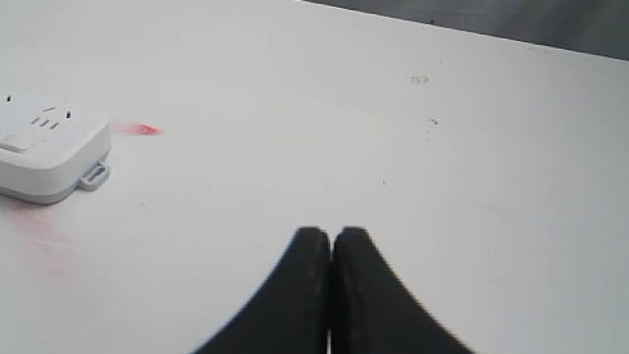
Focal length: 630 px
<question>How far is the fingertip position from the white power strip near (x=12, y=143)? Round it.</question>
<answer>12 inches.</answer>
